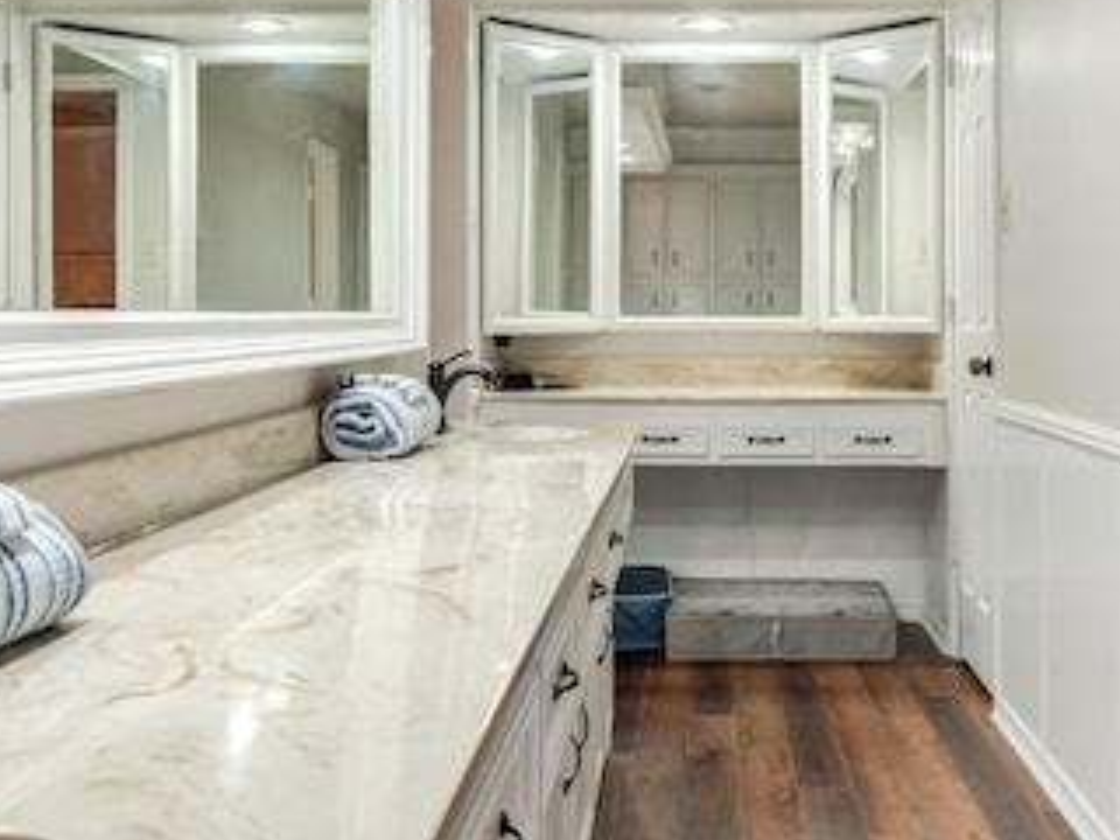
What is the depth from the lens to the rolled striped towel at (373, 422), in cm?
208.4
